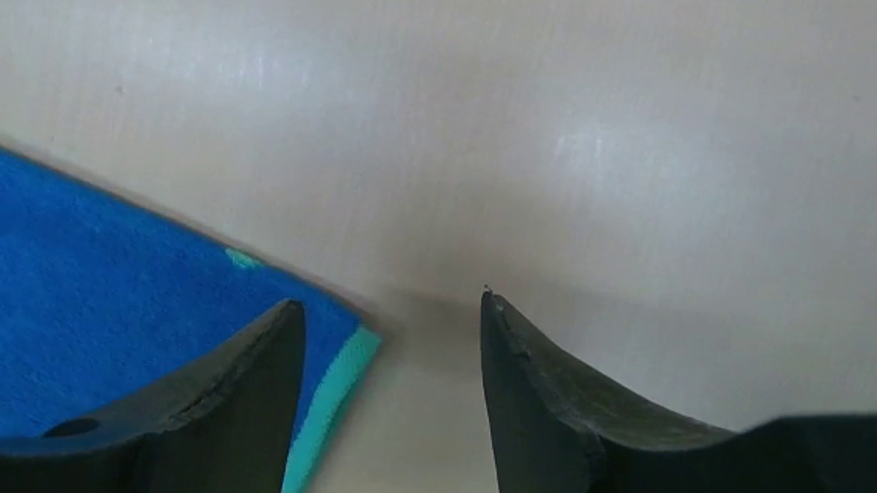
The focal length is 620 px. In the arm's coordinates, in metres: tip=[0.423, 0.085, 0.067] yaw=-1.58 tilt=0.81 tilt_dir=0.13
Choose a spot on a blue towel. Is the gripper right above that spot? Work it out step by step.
Blue towel: at (59, 295)
Where the gripper would land: (414, 284)
Offset right in the picture ≈ -0.118 m
Offset up in the picture ≈ -0.005 m
Picture right, in the arm's axes = (cos(yaw), sin(yaw)) = (cos(-1.58), sin(-1.58)) = (-0.009, -1.000)
Picture up, in the arm's axes = (-sin(yaw), cos(yaw)) = (1.000, -0.009)
Move = offset right × picture right + offset up × picture up = -0.118 × (-0.009, -1.000) + (-0.005) × (1.000, -0.009) = (-0.004, 0.118) m
Target = tip + move = (0.423, 0.085) + (-0.004, 0.118) = (0.419, 0.203) m
Length of the move = √((-0.004)² + 0.118²) = 0.118 m
Lined up (within 0.02 m)? 0.118 ≥ 0.02, so no
